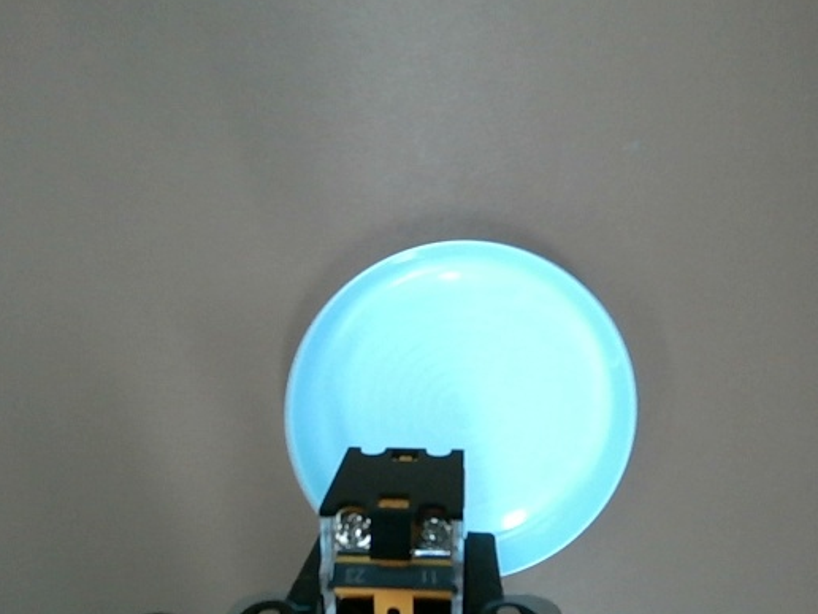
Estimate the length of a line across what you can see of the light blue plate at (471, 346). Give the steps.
Real size ≈ 18.8 cm
Edges: (303, 338), (629, 452)
Size in the image = sqrt((629 - 303)^2 + (452 - 338)^2) = 345 px
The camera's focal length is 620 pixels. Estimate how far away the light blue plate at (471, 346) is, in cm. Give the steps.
Distance = focal length * real size / size in the image = 620 * 18.8 / 345 = 33.8 cm
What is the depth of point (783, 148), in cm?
34.1
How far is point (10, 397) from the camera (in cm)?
33.5
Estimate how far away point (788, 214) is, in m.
0.35
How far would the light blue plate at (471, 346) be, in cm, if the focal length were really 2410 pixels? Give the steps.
Distance = focal length * real size / size in the image = 2410 * 18.8 / 345 = 131.3 cm
